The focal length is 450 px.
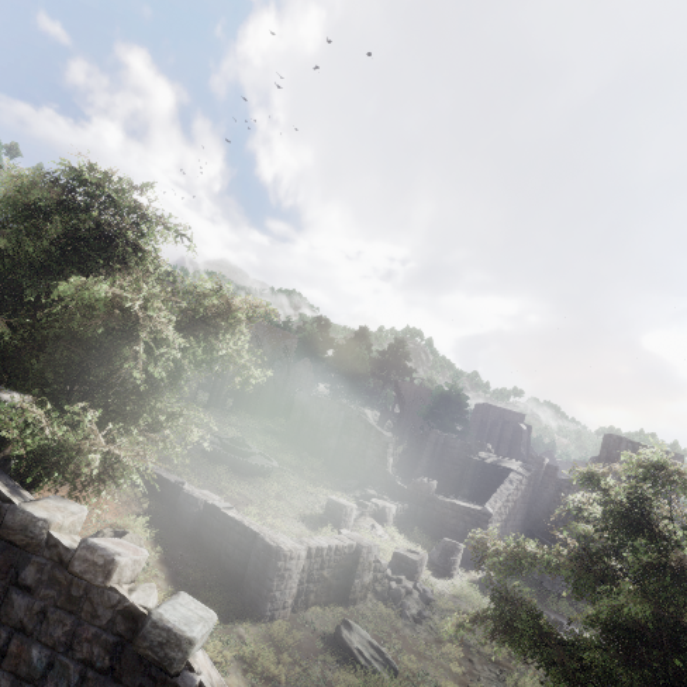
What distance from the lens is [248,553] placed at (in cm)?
1565

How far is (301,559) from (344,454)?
2357cm

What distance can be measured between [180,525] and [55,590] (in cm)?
1315

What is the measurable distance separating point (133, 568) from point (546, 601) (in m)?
30.6

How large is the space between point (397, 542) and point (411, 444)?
1847 cm

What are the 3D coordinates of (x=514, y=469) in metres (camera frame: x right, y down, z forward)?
(13.47, 10.21, 35.48)

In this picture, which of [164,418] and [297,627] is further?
[297,627]

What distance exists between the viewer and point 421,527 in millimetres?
32392

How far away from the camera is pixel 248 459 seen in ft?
96.4

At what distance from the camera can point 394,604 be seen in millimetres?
18876

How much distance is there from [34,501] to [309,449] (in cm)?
3567

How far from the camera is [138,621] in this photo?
542 centimetres

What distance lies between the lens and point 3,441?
23.1ft

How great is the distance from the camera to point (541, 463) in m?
37.7

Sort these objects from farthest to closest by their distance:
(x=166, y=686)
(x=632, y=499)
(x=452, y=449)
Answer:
1. (x=452, y=449)
2. (x=632, y=499)
3. (x=166, y=686)

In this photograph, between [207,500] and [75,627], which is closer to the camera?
[75,627]

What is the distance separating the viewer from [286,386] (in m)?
49.7

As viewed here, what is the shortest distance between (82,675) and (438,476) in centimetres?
4040

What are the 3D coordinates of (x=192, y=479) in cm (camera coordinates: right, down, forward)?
(-790, 722, 2286)

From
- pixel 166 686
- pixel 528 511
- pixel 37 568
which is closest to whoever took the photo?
pixel 166 686

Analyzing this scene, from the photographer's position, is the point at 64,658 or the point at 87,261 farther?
the point at 87,261

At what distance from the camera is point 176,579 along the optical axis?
1431cm

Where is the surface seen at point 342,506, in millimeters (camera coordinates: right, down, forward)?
(-66, 9452, 25229)
